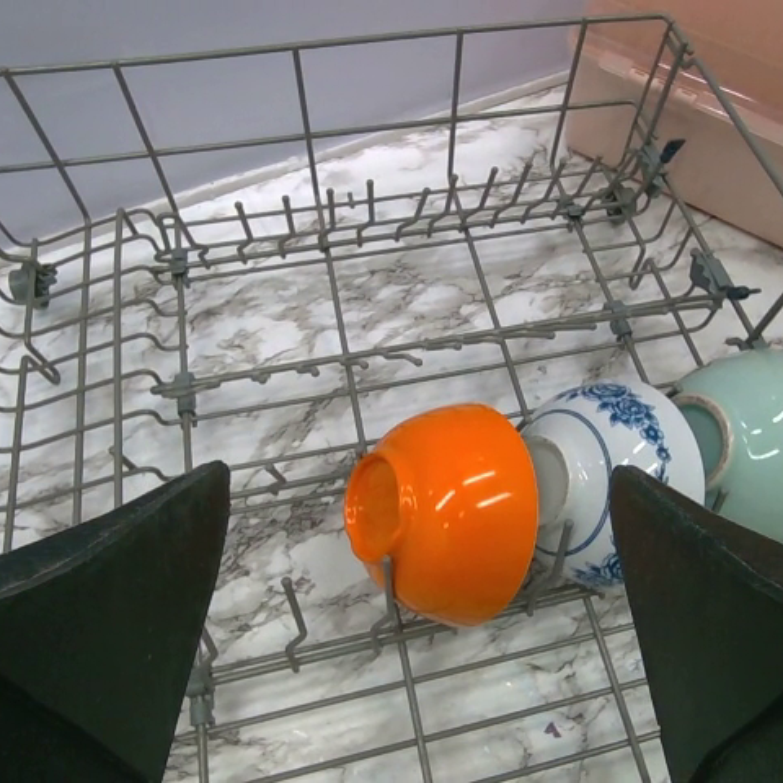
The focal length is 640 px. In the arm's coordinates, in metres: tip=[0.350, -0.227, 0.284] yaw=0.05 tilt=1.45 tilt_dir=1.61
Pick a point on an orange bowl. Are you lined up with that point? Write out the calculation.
Orange bowl: at (439, 501)
Where the gripper would land if lowered vertically: (411, 675)
Offset right in the image ≈ 0.011 m
Offset up in the image ≈ 0.056 m
Image right, in the arm's axes = (cos(yaw), sin(yaw)) = (cos(0.05), sin(0.05)) = (0.999, 0.050)
Image up, in the arm's axes = (-sin(yaw), cos(yaw)) = (-0.050, 0.999)
Move = offset right × image right + offset up × image up = 0.011 × (0.999, 0.050) + 0.056 × (-0.050, 0.999) = (0.008, 0.056) m
Goal = tip + move = (0.350, -0.227) + (0.008, 0.056) = (0.358, -0.171) m
Distance to move = √(0.008² + 0.056²) = 0.057 m
Lined up (within 0.02 m)? 0.057 ≥ 0.02, so no
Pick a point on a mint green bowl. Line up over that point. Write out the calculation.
Mint green bowl: at (774, 423)
Where the gripper would land if lowered vertically: (411, 675)
Offset right in the image ≈ 0.177 m
Offset up in the image ≈ 0.096 m
Image right, in the arm's axes = (cos(yaw), sin(yaw)) = (cos(0.05), sin(0.05)) = (0.999, 0.050)
Image up, in the arm's axes = (-sin(yaw), cos(yaw)) = (-0.050, 0.999)
Move = offset right × image right + offset up × image up = 0.177 × (0.999, 0.050) + 0.096 × (-0.050, 0.999) = (0.172, 0.105) m
Goal = tip + move = (0.350, -0.227) + (0.172, 0.105) = (0.522, -0.122) m
Distance to move = √(0.172² + 0.105²) = 0.202 m
Already lined up (within 0.02 m)? 0.202 ≥ 0.02, so no
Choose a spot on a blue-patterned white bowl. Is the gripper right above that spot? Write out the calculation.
Blue-patterned white bowl: at (602, 424)
Where the gripper would land if lowered vertically: (411, 675)
Offset right in the image ≈ 0.091 m
Offset up in the image ≈ 0.095 m
Image right, in the arm's axes = (cos(yaw), sin(yaw)) = (cos(0.05), sin(0.05)) = (0.999, 0.050)
Image up, in the arm's axes = (-sin(yaw), cos(yaw)) = (-0.050, 0.999)
Move = offset right × image right + offset up × image up = 0.091 × (0.999, 0.050) + 0.095 × (-0.050, 0.999) = (0.086, 0.099) m
Goal = tip + move = (0.350, -0.227) + (0.086, 0.099) = (0.436, -0.128) m
Distance to move = √(0.086² + 0.099²) = 0.131 m
Lined up (within 0.02 m)? 0.131 ≥ 0.02, so no
